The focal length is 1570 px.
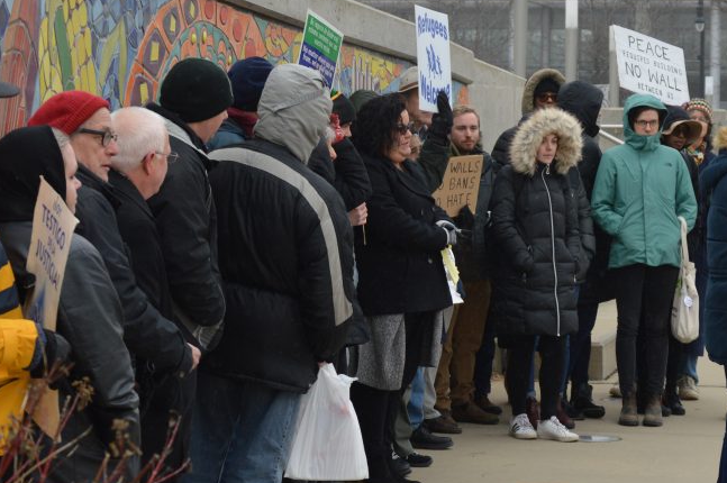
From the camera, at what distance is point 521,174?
381 inches

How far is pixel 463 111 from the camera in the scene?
384 inches

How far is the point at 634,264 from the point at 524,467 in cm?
185

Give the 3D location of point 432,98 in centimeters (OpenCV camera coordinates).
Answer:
(40, -84, 928)

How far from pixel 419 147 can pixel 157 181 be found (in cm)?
395

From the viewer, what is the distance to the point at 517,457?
30.6 ft

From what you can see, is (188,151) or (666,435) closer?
(188,151)

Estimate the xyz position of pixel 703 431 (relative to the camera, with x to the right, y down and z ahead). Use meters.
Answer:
(2.23, 1.25, 10.33)

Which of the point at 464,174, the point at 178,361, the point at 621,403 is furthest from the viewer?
the point at 621,403

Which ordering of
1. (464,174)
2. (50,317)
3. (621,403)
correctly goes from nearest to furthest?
(50,317), (464,174), (621,403)

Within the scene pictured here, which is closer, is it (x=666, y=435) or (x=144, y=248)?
(x=144, y=248)

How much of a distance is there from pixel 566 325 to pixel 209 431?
13.3 ft

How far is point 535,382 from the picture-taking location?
38.5 ft

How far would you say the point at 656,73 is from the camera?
13.9 meters

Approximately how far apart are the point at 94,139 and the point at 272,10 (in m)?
4.89

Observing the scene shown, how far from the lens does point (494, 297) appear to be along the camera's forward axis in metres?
9.81

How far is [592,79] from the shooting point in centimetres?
5106

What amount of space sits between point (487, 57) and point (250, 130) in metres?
51.8

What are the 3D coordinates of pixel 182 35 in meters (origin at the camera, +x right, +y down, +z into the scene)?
(-0.94, -1.07, 8.11)

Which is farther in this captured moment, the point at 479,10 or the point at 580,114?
the point at 479,10

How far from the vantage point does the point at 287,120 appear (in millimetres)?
5990

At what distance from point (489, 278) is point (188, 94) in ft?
14.7

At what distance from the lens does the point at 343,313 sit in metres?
6.05
